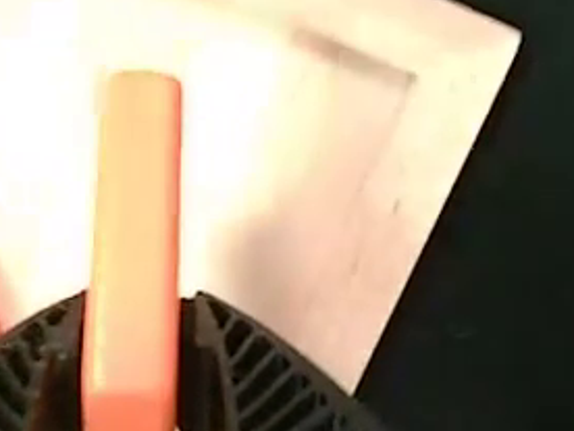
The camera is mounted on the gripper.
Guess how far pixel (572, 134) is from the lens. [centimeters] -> 14.2 cm
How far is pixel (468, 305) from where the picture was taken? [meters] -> 0.148 m
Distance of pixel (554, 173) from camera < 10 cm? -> No
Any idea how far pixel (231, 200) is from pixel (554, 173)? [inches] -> 1.9 in
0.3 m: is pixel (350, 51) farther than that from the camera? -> No
